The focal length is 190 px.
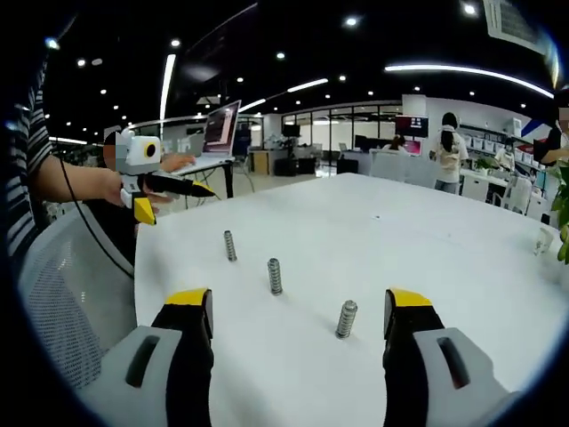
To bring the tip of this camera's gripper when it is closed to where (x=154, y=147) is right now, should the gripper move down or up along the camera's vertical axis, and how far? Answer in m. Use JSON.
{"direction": "up", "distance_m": 0.172}

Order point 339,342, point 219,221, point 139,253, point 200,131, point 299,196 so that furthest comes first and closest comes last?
point 200,131, point 299,196, point 219,221, point 139,253, point 339,342

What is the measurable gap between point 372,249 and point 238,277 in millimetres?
257

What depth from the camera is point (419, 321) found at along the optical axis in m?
0.083

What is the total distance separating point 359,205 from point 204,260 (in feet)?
1.646

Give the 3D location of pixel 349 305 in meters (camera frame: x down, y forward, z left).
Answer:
(0.093, 0.162, -0.056)

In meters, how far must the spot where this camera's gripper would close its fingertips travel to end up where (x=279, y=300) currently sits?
0.132

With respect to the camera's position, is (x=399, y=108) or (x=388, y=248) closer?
(x=388, y=248)

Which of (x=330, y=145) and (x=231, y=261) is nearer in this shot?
(x=231, y=261)

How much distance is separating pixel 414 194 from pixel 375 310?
733 millimetres

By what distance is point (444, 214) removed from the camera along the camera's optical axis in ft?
1.625

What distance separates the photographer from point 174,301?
10.8 centimetres

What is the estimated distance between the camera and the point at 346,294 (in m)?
0.243

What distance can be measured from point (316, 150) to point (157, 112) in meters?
5.088

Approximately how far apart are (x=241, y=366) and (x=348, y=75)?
535.4cm

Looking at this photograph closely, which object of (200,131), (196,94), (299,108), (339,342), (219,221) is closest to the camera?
(339,342)

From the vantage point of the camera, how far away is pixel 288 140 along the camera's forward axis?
16.686ft

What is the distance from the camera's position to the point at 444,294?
19.8cm

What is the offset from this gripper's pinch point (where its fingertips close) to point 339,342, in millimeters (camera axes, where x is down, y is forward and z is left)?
(85, 43, -48)

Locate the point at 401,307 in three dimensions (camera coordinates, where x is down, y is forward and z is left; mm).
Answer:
(67, 103, -76)

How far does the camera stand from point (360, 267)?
0.299 m

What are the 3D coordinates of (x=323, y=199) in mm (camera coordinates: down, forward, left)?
(-41, 683, -112)

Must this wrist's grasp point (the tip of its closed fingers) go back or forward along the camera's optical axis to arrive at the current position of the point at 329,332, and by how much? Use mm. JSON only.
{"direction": "forward", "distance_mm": 58}

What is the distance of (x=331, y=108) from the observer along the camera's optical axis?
17.301 feet

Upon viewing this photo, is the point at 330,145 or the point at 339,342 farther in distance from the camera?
the point at 330,145

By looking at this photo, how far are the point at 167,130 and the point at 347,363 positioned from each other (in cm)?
620.5

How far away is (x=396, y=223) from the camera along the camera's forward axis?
45.9 cm
